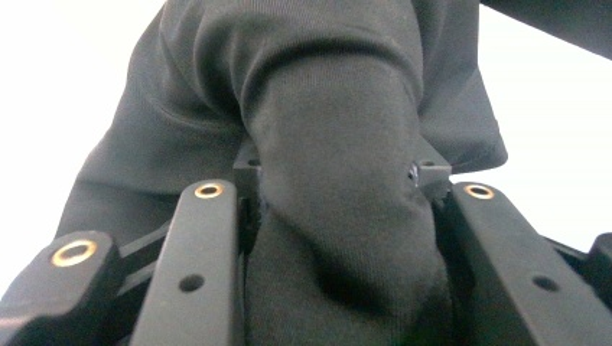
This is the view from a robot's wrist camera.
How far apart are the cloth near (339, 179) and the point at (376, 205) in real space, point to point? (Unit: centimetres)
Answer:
1 cm
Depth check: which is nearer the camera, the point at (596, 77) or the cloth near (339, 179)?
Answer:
The cloth near (339, 179)
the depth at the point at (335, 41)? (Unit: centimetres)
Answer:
8 cm
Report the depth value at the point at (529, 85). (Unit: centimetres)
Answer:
35 cm
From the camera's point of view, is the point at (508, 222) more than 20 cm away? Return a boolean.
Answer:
False
